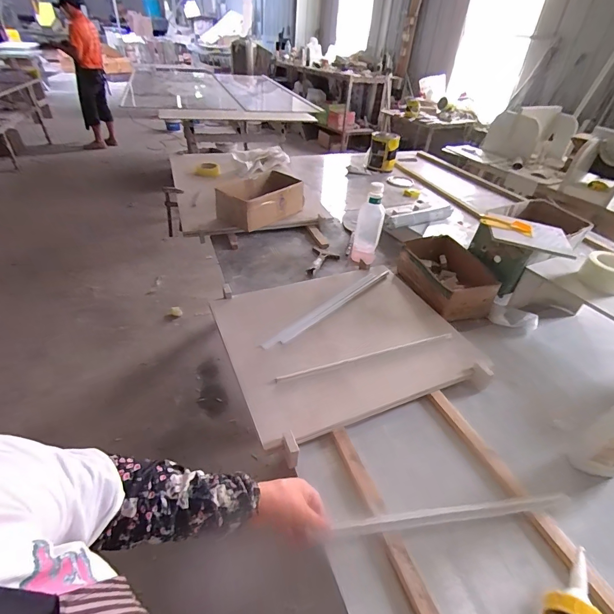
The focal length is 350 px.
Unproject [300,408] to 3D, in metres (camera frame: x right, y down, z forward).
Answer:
(-0.011, 0.187, 0.646)

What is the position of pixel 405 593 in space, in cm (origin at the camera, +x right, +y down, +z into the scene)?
(13.4, 38.8, 47.4)

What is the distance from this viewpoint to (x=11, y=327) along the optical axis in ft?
6.053

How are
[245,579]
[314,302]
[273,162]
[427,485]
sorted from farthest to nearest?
[273,162]
[245,579]
[314,302]
[427,485]

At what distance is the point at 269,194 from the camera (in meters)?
1.157

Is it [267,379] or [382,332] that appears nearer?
[267,379]

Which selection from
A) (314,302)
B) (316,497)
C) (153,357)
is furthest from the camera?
(153,357)

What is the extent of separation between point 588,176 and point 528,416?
6.675 ft

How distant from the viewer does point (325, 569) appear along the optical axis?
1.129 m

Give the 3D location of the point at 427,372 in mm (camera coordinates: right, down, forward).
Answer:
(252, 136, 731)

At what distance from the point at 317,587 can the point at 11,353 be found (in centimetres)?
182.5

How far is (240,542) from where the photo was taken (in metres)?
1.206

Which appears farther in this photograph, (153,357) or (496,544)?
(153,357)

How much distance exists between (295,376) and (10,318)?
6.341ft

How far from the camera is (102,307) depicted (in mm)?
2117

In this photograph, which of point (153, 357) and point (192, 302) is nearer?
point (153, 357)

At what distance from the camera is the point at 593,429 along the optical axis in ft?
1.890

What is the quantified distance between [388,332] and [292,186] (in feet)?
2.239

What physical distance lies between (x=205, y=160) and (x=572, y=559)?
170.2cm

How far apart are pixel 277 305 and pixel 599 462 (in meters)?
0.692

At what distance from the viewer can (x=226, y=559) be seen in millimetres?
1176

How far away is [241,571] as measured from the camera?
3.788ft

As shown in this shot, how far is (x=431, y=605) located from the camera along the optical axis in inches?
18.07
